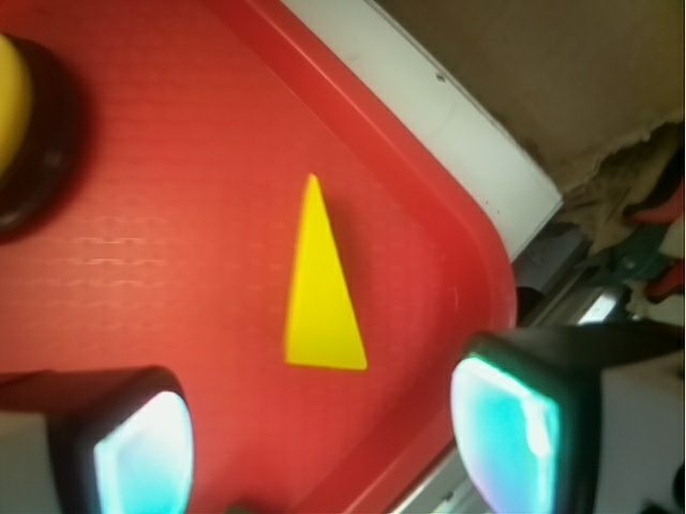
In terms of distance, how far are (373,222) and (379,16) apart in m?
0.10

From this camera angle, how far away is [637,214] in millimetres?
128

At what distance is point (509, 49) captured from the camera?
0.452 ft

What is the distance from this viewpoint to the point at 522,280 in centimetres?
15.3

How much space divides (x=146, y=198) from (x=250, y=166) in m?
0.04

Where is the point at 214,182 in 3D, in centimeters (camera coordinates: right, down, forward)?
(-4.4, -3.2, 13.9)

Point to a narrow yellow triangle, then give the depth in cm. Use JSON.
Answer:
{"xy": [318, 286], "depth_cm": 11.0}

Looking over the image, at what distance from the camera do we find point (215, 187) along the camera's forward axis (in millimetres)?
139

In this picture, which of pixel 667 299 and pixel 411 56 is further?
pixel 411 56

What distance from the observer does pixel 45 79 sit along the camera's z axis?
0.12m

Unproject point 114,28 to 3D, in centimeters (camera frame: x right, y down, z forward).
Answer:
(-8.9, -9.9, 13.8)

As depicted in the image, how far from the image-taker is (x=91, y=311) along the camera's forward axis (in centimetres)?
13.1

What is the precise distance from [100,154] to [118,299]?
58 mm

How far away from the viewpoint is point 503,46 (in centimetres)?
13.9

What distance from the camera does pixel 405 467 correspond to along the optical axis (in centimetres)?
12.6

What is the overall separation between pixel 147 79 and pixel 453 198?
131 mm

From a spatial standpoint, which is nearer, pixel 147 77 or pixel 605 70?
pixel 605 70
